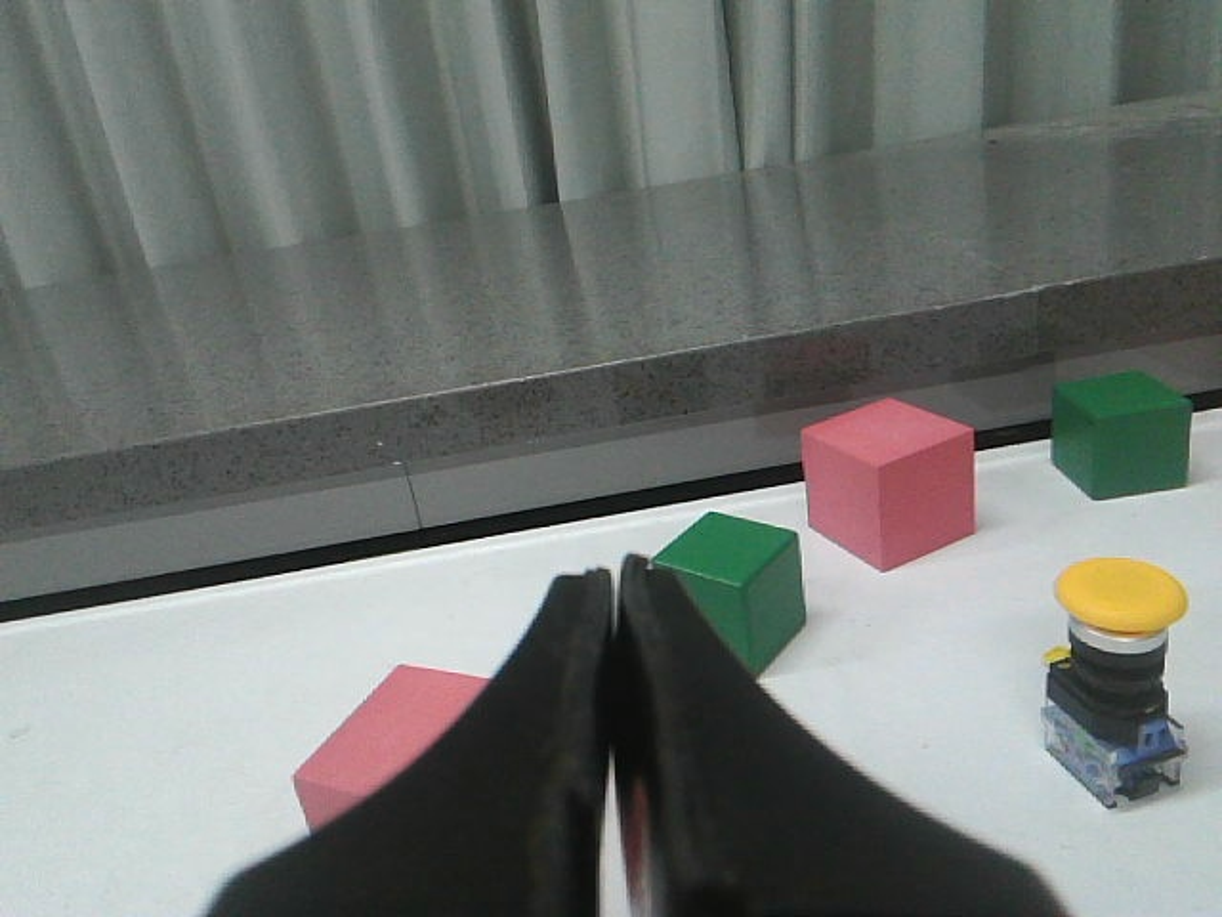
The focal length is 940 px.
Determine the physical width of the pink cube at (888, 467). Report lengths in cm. 8.1 cm
